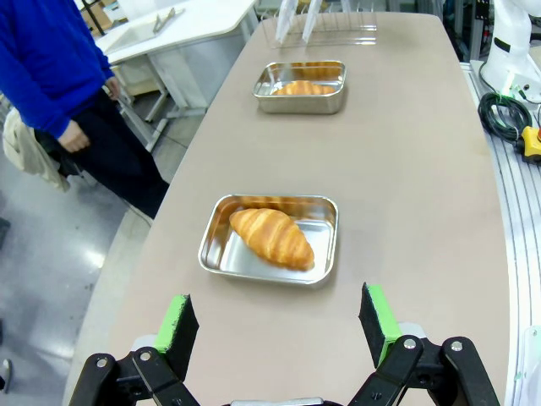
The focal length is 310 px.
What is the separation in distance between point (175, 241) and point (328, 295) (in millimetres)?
272

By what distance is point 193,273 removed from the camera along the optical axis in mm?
464

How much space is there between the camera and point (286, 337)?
37.7 cm

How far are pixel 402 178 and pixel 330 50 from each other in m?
0.45

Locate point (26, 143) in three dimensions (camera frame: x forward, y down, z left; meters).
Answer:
(1.485, -0.411, 1.564)

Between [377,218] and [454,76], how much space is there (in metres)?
0.43

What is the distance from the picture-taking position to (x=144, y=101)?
8.174 feet

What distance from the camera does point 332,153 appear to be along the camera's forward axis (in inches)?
20.74

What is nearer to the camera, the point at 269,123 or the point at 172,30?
the point at 269,123

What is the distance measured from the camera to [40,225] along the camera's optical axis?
2062 mm

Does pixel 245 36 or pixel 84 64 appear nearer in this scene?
pixel 84 64

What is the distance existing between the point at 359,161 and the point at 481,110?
44.1cm

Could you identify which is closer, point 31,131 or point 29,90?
point 29,90

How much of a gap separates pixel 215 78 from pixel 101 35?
0.92 metres

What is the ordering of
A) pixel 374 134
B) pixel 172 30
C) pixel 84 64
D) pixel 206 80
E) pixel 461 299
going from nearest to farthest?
pixel 461 299 < pixel 374 134 < pixel 84 64 < pixel 172 30 < pixel 206 80

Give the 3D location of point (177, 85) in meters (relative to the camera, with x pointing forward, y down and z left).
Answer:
(2.013, -0.879, 0.667)

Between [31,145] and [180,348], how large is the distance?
2126 millimetres

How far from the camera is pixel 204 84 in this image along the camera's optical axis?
201.8 centimetres

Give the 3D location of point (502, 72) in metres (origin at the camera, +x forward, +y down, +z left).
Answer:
(0.604, -0.369, -0.632)

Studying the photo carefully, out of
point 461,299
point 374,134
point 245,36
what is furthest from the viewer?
point 245,36

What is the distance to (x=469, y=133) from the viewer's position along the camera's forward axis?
0.48 meters

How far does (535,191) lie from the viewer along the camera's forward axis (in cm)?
50.5

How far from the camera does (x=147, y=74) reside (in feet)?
7.12
